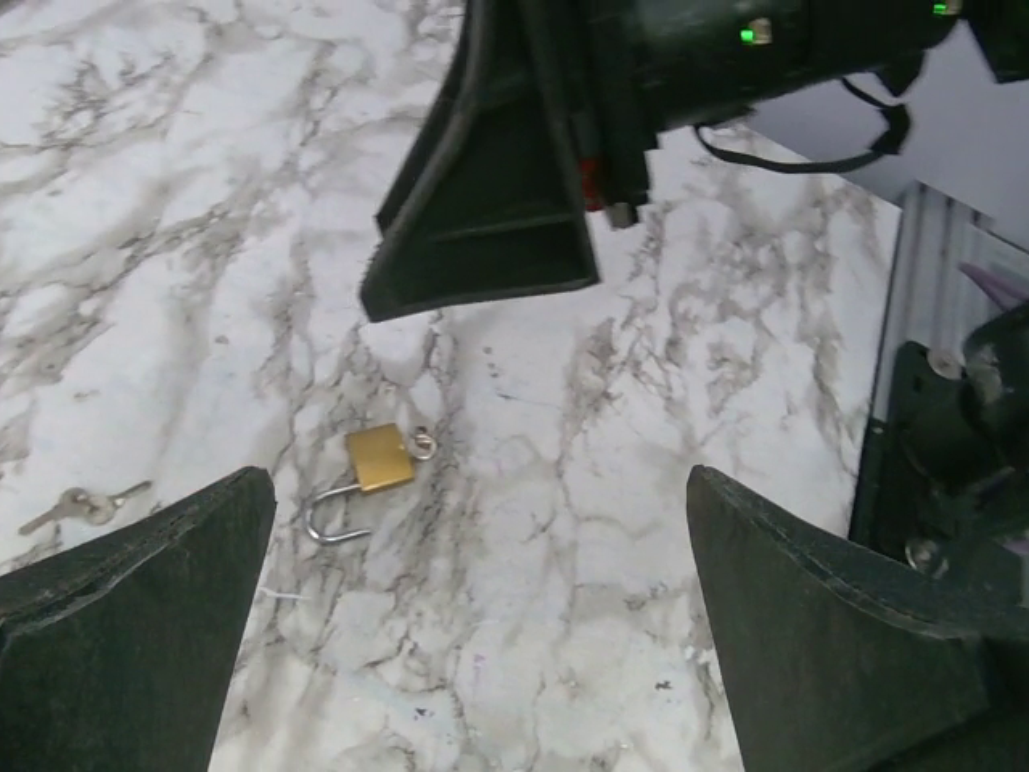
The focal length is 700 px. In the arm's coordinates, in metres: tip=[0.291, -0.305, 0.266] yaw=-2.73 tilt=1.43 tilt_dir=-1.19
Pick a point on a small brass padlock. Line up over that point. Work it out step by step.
Small brass padlock: at (383, 459)
Spot straight below the gripper: (385, 682)
Offset right in the picture ≈ -0.012 m
Offset up in the picture ≈ 0.118 m
Picture right, in the arm's axes = (cos(yaw), sin(yaw)) = (cos(-2.73), sin(-2.73)) = (-0.916, -0.400)
Picture up, in the arm's axes = (-sin(yaw), cos(yaw)) = (0.400, -0.916)
Move = offset right × picture right + offset up × picture up = -0.012 × (-0.916, -0.400) + 0.118 × (0.400, -0.916) = (0.058, -0.103) m
New position = tip + move = (0.291, -0.305) + (0.058, -0.103) = (0.349, -0.408) m
Length of the move = √(0.058² + (-0.103)²) = 0.118 m
Lined up to begin with (within 0.02 m)? 0.118 ≥ 0.02, so no
